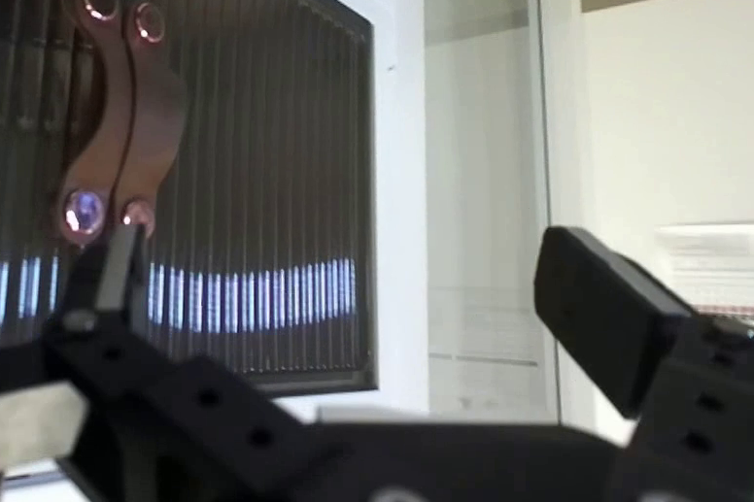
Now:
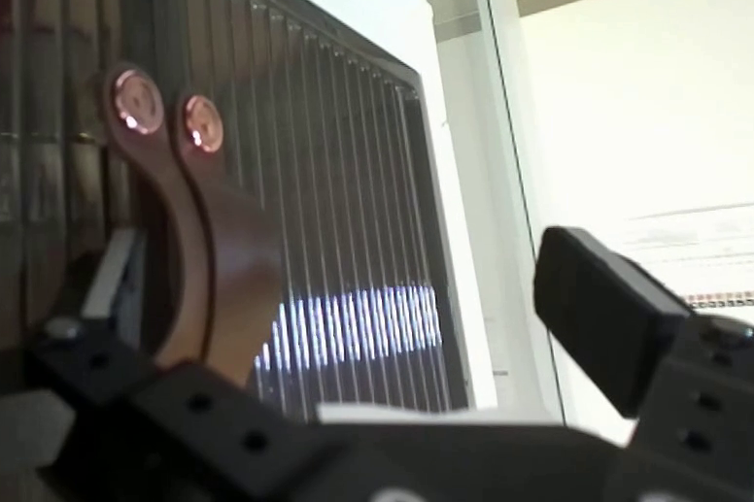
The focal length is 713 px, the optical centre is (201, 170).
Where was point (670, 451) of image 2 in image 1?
on the gripper
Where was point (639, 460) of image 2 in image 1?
on the gripper
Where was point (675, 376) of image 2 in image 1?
on the gripper
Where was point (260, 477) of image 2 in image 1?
on the gripper
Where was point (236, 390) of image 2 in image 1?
on the gripper
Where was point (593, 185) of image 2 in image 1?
[648, 189]
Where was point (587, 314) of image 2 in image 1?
on the gripper
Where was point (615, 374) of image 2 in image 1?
on the gripper
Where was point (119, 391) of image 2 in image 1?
on the gripper
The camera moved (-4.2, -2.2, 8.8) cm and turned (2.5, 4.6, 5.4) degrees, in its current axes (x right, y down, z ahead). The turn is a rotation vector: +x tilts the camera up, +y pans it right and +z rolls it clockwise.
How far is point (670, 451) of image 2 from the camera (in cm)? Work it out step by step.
Match in image 1: it moves with the camera, so can't triangulate
Depth by eye ≈ 8.2 cm
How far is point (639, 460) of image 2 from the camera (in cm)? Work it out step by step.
Match in image 1: it moves with the camera, so can't triangulate
Depth by eye ≈ 7.8 cm
